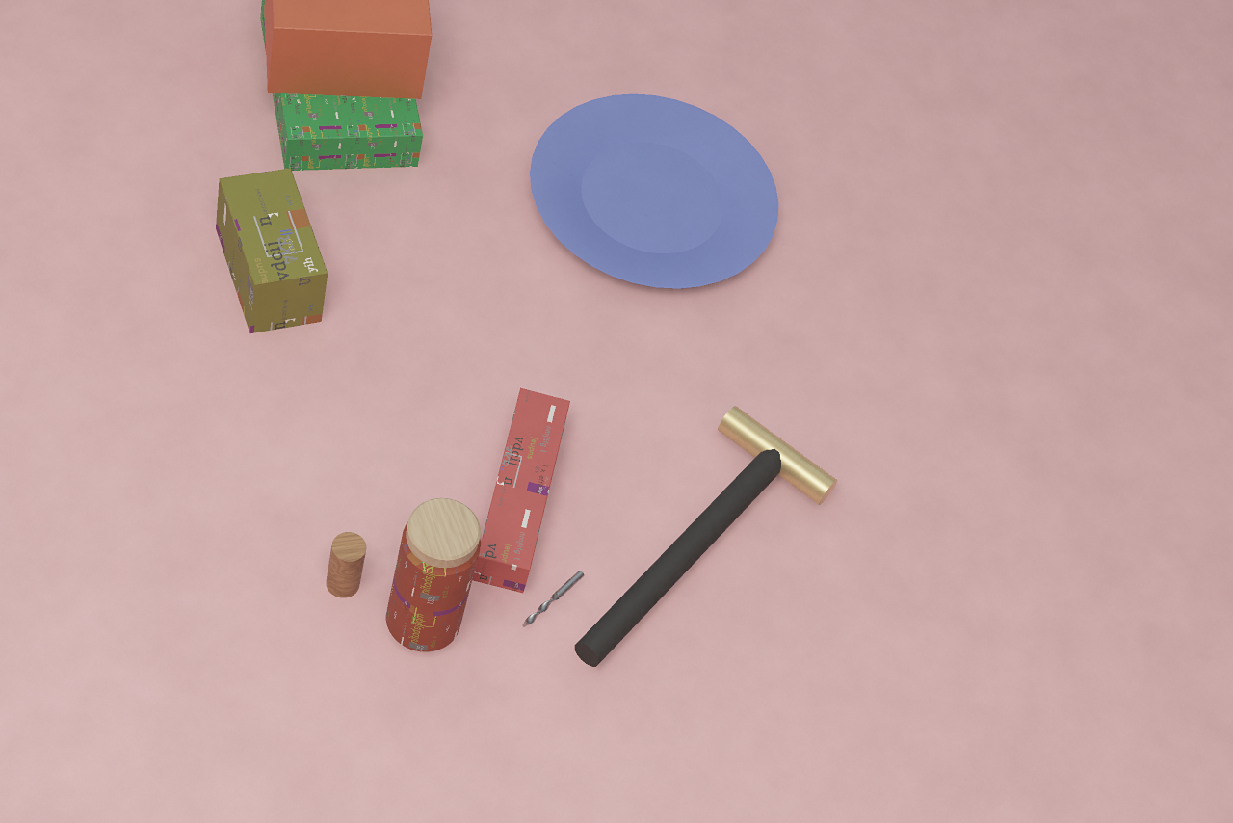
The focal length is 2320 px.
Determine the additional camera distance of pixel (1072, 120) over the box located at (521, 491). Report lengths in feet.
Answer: 1.4 feet
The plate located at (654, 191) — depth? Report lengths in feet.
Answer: 7.1 feet
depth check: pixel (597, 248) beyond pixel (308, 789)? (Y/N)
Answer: Y
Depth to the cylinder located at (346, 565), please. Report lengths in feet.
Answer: 6.0 feet
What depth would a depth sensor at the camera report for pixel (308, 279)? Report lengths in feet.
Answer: 6.4 feet
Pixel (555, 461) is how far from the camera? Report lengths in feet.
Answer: 6.3 feet
